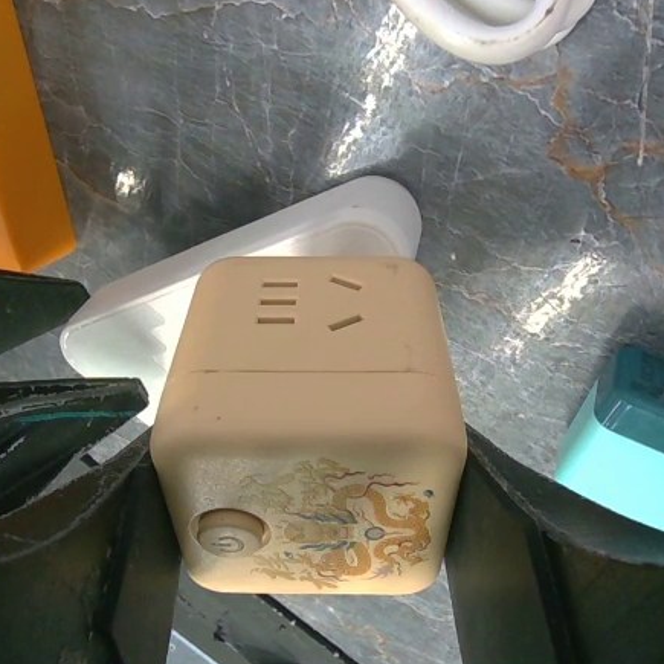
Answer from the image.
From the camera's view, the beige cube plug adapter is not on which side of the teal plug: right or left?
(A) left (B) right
B
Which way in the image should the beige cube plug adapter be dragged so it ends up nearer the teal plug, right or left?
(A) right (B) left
A
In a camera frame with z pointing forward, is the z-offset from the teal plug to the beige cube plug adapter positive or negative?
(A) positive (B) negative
B
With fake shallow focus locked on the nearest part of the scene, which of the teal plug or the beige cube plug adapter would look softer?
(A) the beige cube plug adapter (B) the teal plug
B
